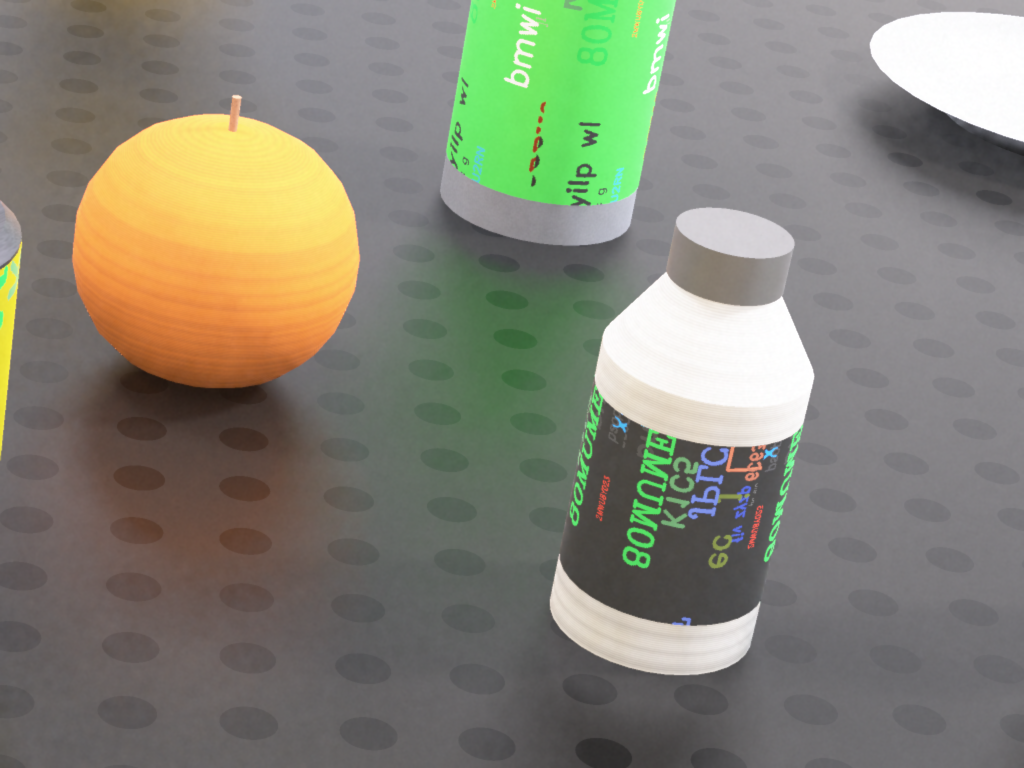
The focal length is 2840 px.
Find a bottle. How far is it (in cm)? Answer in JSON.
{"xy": [686, 455], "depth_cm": 70.2}
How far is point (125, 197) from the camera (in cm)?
79.4
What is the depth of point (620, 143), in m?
0.963
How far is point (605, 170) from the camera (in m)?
0.964
